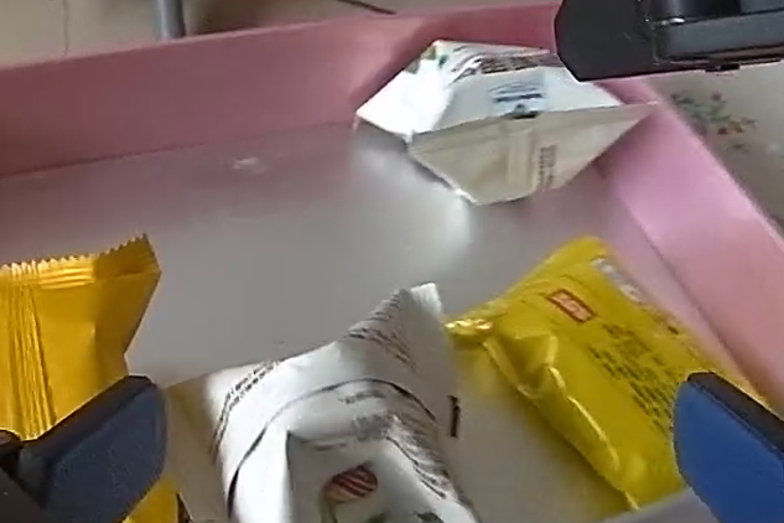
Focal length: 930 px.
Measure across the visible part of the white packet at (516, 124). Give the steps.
Real size ≈ 6.8 cm
Opposite edges: (422, 54), (579, 171)
Size in pixels = √((579 - 422)² + (171 - 54)²) = 196 px
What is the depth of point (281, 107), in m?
0.327
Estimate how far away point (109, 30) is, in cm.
92.5
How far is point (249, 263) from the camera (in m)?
0.288
